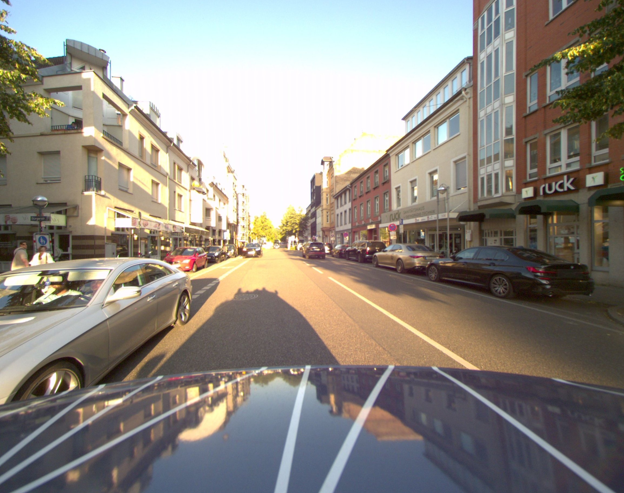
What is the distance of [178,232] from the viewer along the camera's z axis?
66.5 ft

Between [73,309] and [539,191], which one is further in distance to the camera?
[539,191]

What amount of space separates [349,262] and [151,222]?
14.6m

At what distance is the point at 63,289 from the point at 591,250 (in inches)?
540

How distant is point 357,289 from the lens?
27.8 ft

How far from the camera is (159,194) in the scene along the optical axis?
777 inches

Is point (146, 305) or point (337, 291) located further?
point (337, 291)

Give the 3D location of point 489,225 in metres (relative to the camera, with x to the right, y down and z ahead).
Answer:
(8.92, -1.05, 12.53)

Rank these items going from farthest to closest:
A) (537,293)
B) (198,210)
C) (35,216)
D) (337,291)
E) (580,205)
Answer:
(198,210), (35,216), (580,205), (337,291), (537,293)

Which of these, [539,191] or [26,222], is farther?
[26,222]

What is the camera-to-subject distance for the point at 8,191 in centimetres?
1302

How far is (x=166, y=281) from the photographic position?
4563 mm

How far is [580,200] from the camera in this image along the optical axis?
8.67 metres

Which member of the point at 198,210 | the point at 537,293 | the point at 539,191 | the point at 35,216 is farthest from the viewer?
the point at 198,210

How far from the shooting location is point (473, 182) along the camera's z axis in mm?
13371

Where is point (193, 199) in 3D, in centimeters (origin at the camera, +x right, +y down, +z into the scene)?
(-1327, -520, 2722)

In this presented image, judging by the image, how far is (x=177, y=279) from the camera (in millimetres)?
4984

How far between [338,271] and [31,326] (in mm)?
11947

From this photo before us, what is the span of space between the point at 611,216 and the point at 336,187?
37.1m

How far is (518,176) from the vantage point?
10.8 m

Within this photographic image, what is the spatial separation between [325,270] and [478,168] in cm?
971

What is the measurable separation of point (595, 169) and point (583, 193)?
0.80 metres

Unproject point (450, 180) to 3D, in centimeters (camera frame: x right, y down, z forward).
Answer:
(845, -406, 1511)
